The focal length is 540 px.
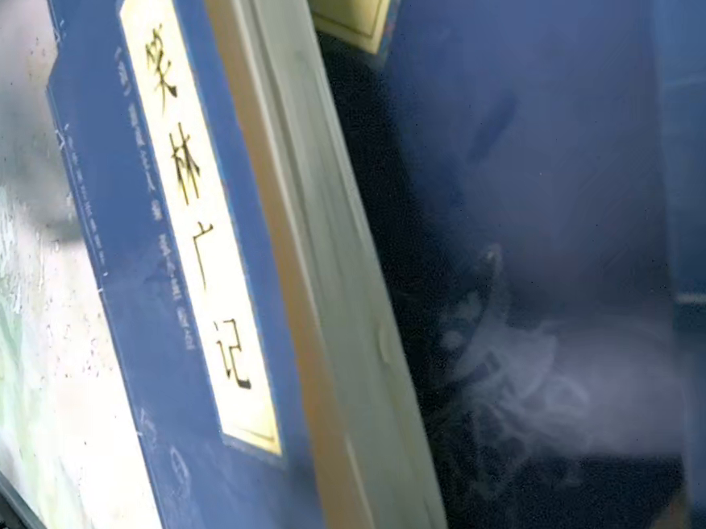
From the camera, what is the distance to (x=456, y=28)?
0.091m

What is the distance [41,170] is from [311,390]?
0.270 m

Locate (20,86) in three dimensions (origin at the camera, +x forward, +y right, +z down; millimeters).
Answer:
(301, -194, -96)

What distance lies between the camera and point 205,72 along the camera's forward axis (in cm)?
10.7

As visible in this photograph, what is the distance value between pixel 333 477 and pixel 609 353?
4.8cm

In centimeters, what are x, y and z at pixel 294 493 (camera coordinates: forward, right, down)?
(11.3, -1.3, 4.5)

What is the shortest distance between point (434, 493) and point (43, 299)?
1.000 ft

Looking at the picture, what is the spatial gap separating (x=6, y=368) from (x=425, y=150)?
1.433 feet

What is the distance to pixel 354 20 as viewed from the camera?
10.7 centimetres

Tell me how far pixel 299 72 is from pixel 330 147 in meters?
0.013

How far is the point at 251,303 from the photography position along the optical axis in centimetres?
11.0

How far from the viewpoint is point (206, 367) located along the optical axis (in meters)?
0.137

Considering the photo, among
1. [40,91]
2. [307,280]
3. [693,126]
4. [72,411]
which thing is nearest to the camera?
[693,126]

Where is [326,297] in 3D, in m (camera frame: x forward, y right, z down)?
(0.092, -0.005, 0.005)

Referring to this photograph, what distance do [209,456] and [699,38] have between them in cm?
13.5

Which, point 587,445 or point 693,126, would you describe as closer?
point 693,126

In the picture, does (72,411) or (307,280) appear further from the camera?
(72,411)

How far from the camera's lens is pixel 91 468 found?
29.6cm

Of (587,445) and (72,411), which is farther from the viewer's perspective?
(72,411)

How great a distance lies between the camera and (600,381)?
0.089 metres

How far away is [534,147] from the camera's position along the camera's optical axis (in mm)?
85

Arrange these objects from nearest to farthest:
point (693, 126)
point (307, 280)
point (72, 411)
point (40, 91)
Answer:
point (693, 126) → point (307, 280) → point (40, 91) → point (72, 411)

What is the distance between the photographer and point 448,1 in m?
0.091
